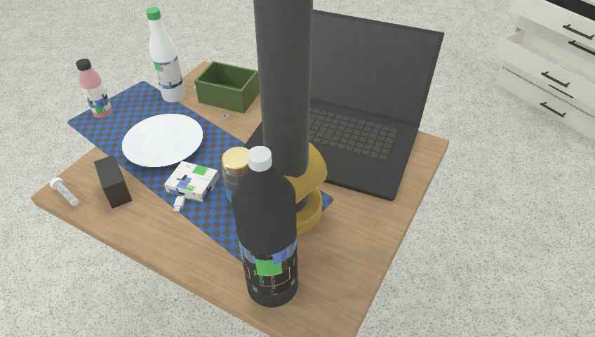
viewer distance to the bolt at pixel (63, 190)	92.3 centimetres.
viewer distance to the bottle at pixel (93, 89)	105.5 centimetres.
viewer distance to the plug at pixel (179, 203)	90.4 centimetres.
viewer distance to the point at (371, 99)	107.7 centimetres.
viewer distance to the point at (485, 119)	231.9 centimetres.
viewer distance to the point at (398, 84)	105.3 centimetres.
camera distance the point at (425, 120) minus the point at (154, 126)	125.1 centimetres.
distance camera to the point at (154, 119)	107.8 centimetres.
